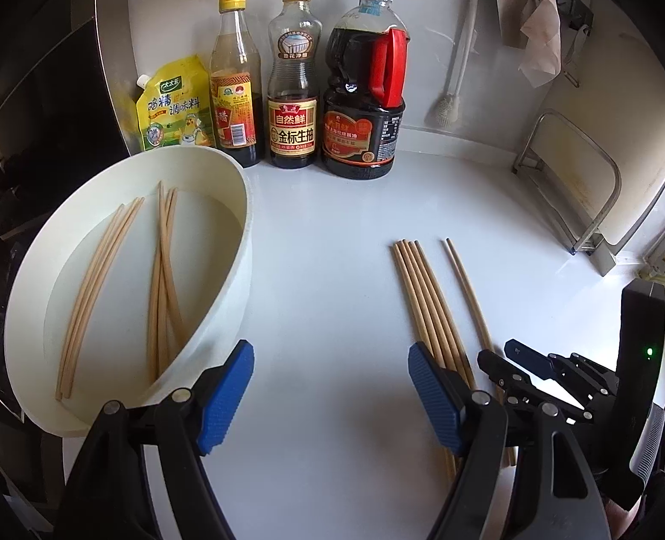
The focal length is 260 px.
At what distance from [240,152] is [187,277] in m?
0.200

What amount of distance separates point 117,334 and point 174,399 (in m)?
0.154

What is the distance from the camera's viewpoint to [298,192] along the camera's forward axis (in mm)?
303

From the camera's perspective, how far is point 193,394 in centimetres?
7.2

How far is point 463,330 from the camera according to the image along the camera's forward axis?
207 millimetres

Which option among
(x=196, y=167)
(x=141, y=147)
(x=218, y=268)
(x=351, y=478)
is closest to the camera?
(x=351, y=478)

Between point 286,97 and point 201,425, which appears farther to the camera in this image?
point 286,97

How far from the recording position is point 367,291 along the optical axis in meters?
0.226

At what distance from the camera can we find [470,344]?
0.200 m

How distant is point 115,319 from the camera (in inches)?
6.46

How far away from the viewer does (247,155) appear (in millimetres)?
317

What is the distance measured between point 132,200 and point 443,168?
1.474ft

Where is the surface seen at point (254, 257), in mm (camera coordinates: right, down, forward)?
(-74, -12, 241)

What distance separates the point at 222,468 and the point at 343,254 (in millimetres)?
212

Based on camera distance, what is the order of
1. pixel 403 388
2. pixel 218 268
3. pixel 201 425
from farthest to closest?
pixel 218 268 → pixel 403 388 → pixel 201 425

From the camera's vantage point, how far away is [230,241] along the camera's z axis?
220 millimetres

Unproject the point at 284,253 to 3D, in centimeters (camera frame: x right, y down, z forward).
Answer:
(-4.6, -1.6, 24.6)

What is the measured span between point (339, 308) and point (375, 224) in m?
0.111

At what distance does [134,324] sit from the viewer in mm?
164

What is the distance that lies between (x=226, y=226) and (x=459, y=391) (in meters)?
0.227

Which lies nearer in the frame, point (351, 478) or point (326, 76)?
point (351, 478)

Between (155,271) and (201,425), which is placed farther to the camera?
(155,271)

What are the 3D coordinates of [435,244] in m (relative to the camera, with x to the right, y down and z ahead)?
(0.110, -0.028, 0.266)
